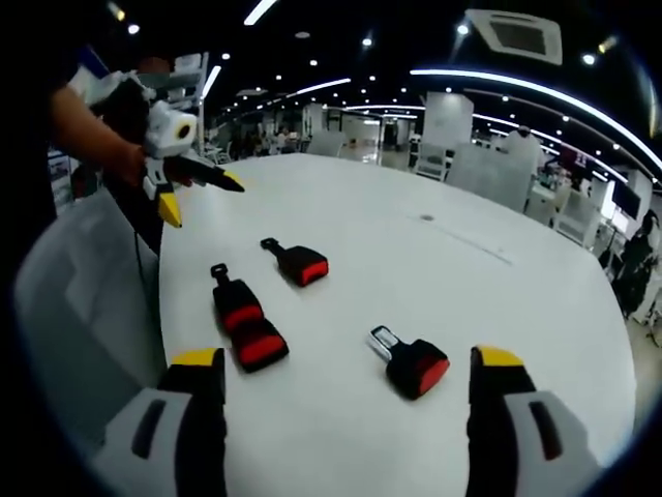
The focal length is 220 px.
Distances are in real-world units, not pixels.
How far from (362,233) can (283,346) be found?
30.8 cm

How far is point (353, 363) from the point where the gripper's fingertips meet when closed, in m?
0.088

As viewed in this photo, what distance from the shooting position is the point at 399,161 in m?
5.273

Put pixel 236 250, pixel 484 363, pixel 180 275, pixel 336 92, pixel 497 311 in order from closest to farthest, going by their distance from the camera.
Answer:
pixel 484 363, pixel 497 311, pixel 180 275, pixel 236 250, pixel 336 92

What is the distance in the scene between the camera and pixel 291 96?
536.4cm

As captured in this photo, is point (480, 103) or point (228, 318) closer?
point (228, 318)

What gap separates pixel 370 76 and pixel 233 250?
6063mm

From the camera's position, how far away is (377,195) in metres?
0.708

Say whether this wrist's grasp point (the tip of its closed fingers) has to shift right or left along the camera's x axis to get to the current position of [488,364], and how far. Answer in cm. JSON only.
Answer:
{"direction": "right", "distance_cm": 6.8}

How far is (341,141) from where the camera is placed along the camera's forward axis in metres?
1.594

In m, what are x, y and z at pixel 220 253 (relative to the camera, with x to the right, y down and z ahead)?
(-0.219, -0.001, 0.360)

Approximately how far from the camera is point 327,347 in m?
0.215

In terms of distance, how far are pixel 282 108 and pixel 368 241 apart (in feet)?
23.142

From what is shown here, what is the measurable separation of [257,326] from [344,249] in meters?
0.230

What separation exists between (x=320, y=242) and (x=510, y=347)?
14.18 inches

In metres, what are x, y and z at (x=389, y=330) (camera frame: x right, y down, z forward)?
(0.057, 0.088, 0.234)

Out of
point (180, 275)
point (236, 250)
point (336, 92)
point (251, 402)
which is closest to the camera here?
point (251, 402)

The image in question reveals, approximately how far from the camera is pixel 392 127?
17.895ft

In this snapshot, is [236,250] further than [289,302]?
Yes

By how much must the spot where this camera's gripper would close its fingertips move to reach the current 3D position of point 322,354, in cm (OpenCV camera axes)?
(-2.2, 4.2, 8.1)

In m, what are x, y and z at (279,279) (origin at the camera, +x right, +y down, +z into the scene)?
(-0.087, 0.037, 0.308)

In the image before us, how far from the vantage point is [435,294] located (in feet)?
0.959

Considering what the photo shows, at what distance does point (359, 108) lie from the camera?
5603 mm

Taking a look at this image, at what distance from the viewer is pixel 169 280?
0.282 meters

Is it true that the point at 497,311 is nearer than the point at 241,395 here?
No

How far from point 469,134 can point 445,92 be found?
1219 mm

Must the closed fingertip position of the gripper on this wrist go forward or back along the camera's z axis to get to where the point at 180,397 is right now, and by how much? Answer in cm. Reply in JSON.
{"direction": "back", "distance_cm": 7.1}
